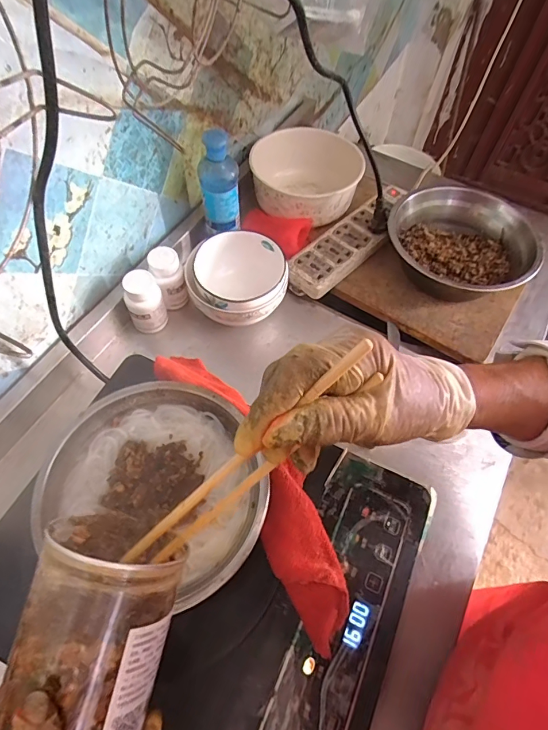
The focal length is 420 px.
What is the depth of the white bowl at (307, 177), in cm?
63.9
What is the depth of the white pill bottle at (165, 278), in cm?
52.7
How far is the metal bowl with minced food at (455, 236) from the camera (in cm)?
56.7
